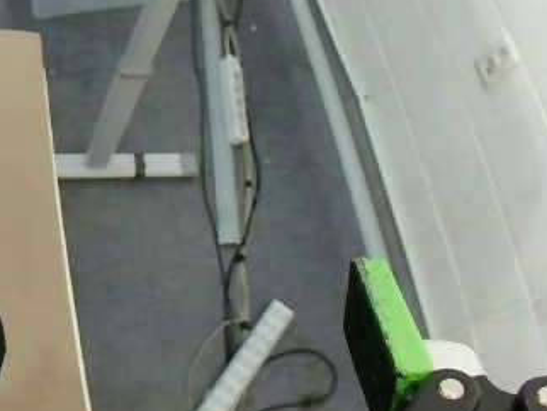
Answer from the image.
real distance pixel (160, 284) to pixel (265, 162) (m): 0.45
distance between pixel (262, 160) and pixel (107, 401) (m): 0.74
nearer to lens (pixel (191, 22) / pixel (107, 401)): pixel (107, 401)
sensor-to-pixel (262, 160) distance (m): 1.65
